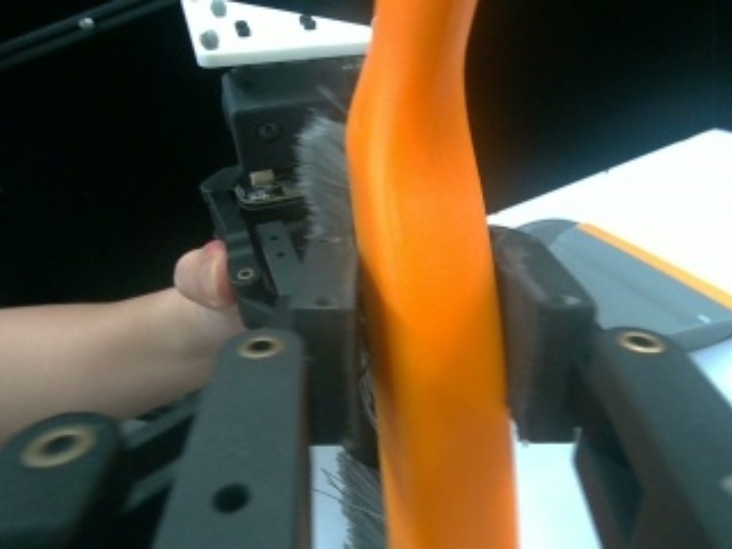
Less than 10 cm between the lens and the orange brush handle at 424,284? Yes
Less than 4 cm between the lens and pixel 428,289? No
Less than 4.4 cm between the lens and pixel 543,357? No
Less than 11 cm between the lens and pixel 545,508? No
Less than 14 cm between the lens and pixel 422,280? Yes
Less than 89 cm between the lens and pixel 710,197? Yes
